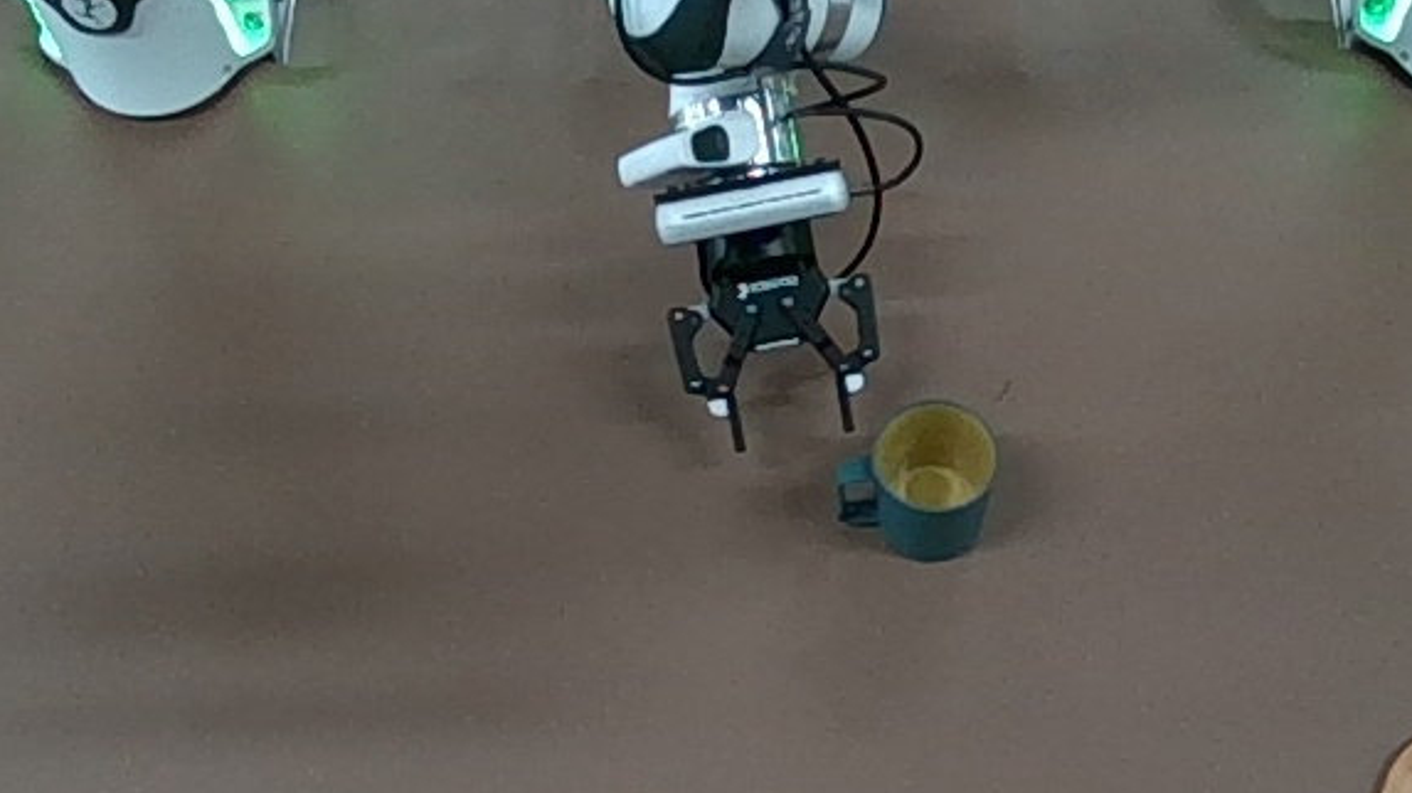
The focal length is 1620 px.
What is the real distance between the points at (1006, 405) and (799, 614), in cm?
22.3
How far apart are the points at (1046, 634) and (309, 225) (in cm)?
64.6
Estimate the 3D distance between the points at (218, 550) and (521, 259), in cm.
31.3
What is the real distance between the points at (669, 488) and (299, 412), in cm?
28.3
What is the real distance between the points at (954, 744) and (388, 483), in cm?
45.2
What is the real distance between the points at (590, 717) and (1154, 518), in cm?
42.3
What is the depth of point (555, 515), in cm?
116.6
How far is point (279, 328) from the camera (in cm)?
122.7
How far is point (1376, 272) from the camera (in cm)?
122.1
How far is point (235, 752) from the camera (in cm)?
111.2
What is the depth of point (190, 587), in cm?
115.2
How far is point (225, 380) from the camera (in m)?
1.210
